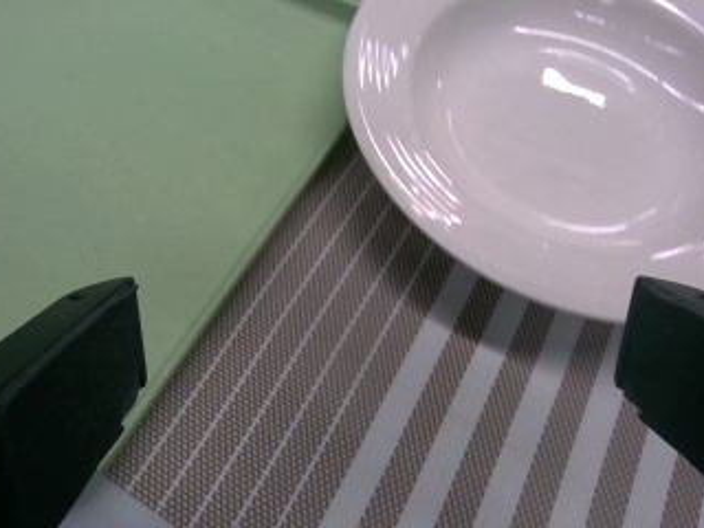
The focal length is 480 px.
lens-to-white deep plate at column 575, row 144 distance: 8.9 inches
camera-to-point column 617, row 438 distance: 7.0 inches
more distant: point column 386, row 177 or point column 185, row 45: point column 185, row 45
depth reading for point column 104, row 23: 10.0 inches
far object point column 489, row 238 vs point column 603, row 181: point column 603, row 181
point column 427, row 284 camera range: 7.9 inches
